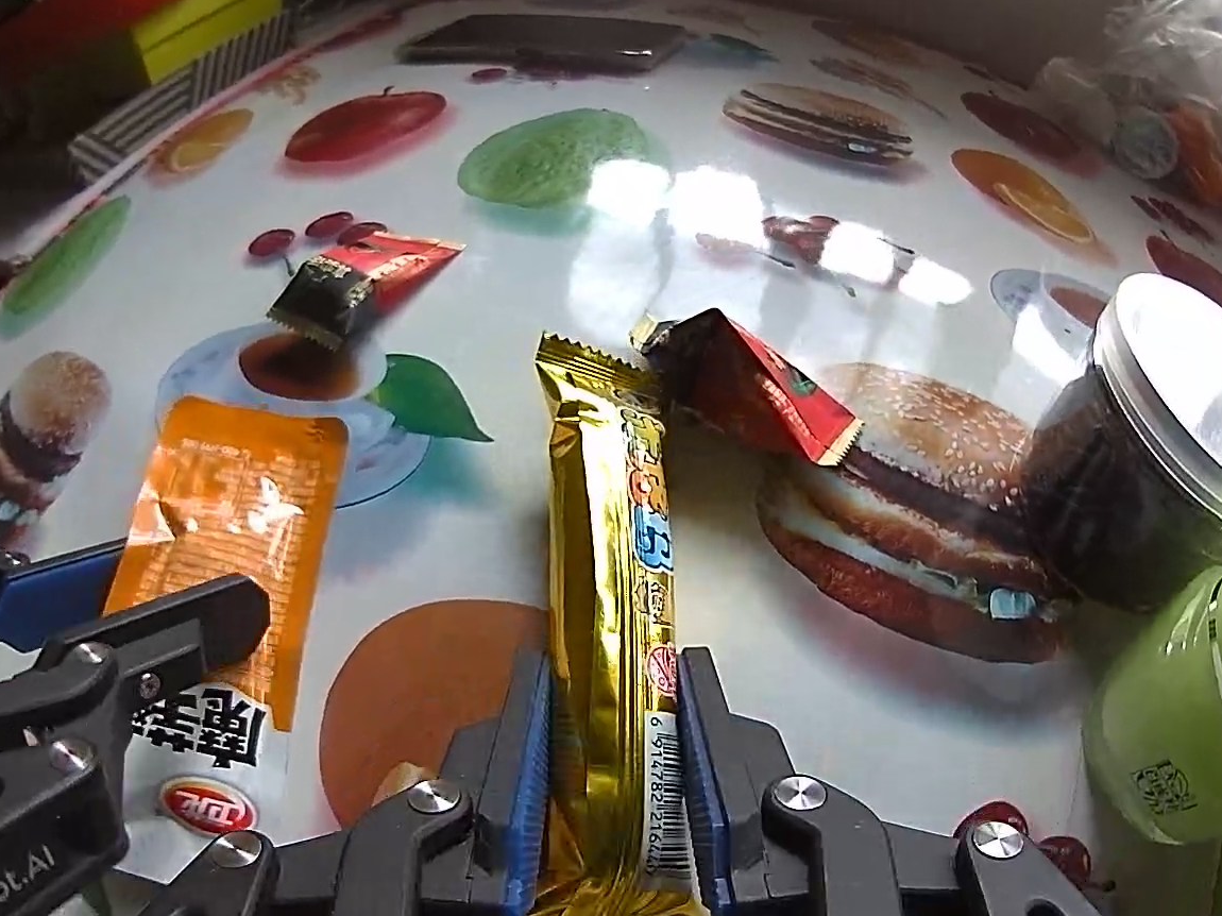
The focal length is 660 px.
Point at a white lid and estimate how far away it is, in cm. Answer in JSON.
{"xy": [1164, 456], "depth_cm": 9.6}
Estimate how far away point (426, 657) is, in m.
0.13
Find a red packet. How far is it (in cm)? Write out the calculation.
Position in the image: (754, 387)
Opposite edges: (651, 325), (843, 458)
Size in pixels = sqrt((843 - 651)**2 + (458 - 325)**2) = 234 px
Physical size ~ 5.4 cm
Distance from the camera = focal length * physical size / size in pixels = 660 * 5.4 / 234 = 15.2 cm
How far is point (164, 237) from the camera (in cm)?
23.4
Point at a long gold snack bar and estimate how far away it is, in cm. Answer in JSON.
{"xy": [609, 563], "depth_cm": 11.5}
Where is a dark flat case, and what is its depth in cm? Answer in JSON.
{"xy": [546, 44], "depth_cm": 30.7}
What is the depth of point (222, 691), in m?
0.12
